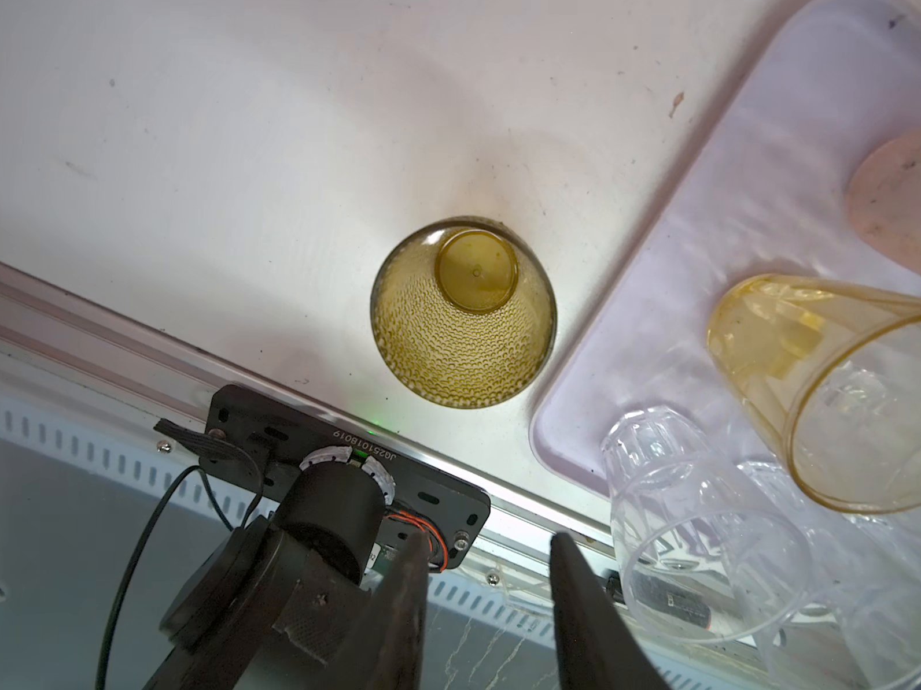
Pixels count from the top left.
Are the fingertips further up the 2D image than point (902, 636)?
Yes.

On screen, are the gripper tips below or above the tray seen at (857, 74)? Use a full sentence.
In the image, the gripper tips are below the tray seen at (857, 74).

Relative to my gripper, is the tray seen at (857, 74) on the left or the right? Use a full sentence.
To grasp the tray seen at (857, 74), the jaws have to slide right.

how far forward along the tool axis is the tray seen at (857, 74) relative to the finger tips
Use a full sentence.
For the fingertips to be even with the tray seen at (857, 74), the arm must advance 14.8 centimetres.

